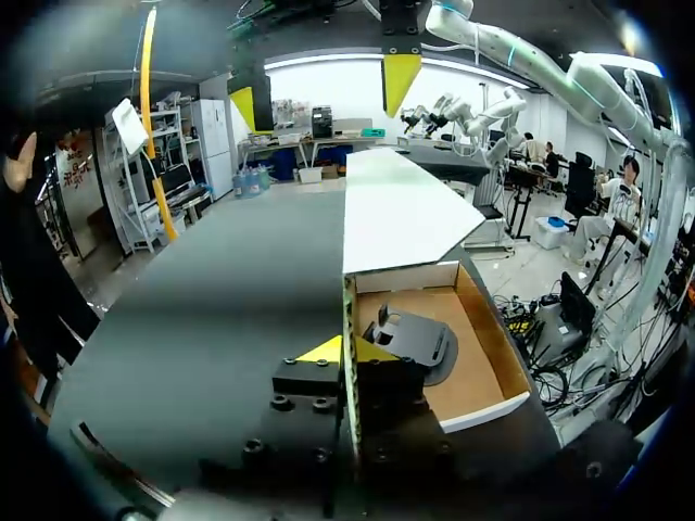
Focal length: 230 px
(1) Looking at this photo, is point (200,140) farther from the camera than point (316,276)?
Solution: Yes
(2) Length of the straight line joining point (178,347) and point (399,287)?
Solution: Close to 30.5 cm.
(3) What depth does the camera see point (213,341) at?
Solution: About 23.2 cm.
(4) Quick one: depth of point (399,287)?
Solution: Looks like 29.4 cm.
(5) Quick one: depth of point (297,98)?
Solution: Estimated at 386.7 cm.
(6) Give me the depth of point (178,347).
Solution: Somewhere near 21.6 cm.
(7) how far is it point (316,276) to point (297,98)
Solution: About 493.8 cm apart.
